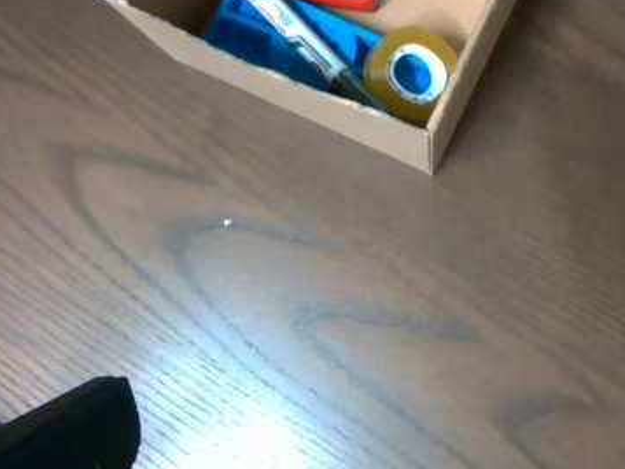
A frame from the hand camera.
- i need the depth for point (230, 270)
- about 37.5 centimetres
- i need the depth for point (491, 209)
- about 34.4 centimetres
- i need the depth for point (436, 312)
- about 34.5 centimetres
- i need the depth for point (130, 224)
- about 39.1 centimetres
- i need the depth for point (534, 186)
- about 33.9 centimetres
